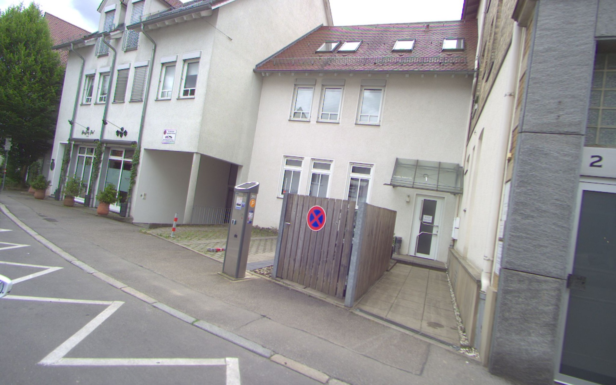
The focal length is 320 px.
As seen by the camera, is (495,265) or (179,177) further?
(179,177)

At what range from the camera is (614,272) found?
10.9 feet

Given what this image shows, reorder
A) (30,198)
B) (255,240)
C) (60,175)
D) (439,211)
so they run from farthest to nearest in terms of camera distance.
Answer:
(60,175), (30,198), (439,211), (255,240)

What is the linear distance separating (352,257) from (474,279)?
1.80 meters

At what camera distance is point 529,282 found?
331 cm

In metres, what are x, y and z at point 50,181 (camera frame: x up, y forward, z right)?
(1.04, 17.09, -13.99)

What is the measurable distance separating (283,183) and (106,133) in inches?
338

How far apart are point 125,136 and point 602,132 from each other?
15353mm

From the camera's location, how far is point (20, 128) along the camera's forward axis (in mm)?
16628

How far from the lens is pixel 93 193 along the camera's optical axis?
14.6 meters

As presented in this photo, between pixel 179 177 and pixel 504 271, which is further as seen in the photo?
pixel 179 177

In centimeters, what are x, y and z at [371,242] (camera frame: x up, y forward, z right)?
(-69, 548, 106)

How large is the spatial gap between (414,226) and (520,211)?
27.4 feet

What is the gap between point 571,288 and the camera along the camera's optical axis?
336 centimetres

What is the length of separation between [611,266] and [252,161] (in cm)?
1220

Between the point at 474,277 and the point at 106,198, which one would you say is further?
the point at 106,198

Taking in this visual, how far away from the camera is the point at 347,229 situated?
5.02 m

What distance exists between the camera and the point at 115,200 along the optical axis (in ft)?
41.0

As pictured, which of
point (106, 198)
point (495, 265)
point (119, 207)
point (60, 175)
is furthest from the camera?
point (60, 175)

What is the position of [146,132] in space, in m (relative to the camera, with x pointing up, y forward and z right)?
(2.74, 13.07, -6.74)

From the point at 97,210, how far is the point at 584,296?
1632cm

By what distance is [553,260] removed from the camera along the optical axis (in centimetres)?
324

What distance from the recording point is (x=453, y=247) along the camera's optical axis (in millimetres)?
10782
